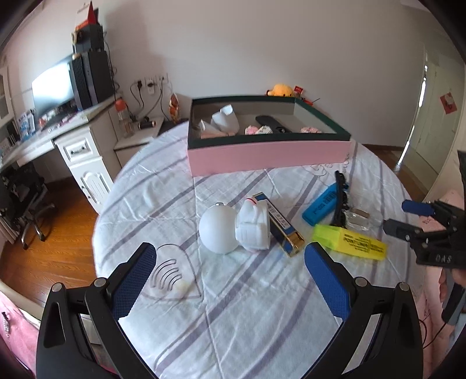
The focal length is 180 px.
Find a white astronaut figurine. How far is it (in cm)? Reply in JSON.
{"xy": [224, 229], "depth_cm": 15.5}
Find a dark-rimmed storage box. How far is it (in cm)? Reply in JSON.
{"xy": [240, 152], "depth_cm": 24.9}
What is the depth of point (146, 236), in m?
0.185
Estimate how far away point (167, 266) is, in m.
0.159
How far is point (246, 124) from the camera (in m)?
0.394
